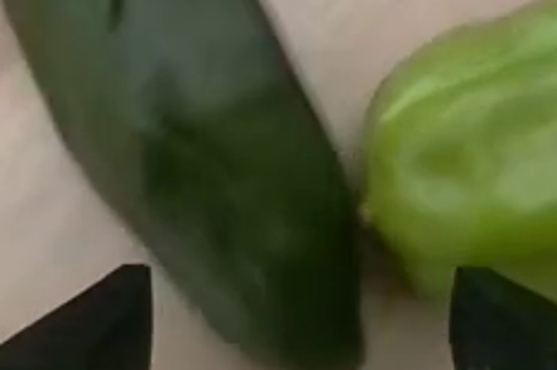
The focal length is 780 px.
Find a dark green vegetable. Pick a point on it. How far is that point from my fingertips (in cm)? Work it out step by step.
Where the fingertips would meet: pixel (280, 304), depth ≈ 11.0 cm
Dark green vegetable: pixel (178, 102), depth ≈ 12.1 cm
Ahead = object depth − fingertip depth = 12.1 − 11.0 = 1.1 cm
Right of the fingertips ≈ -1.5 cm
Down from the fingertips ≈ -2.9 cm
Straight-line distance = √(ahead² + right² + down²) = √(1.1² + (-1.5)² + (-2.9)²) = 3.4 cm
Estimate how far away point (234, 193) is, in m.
0.121
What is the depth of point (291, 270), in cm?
12.3
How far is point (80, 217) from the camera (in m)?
0.150
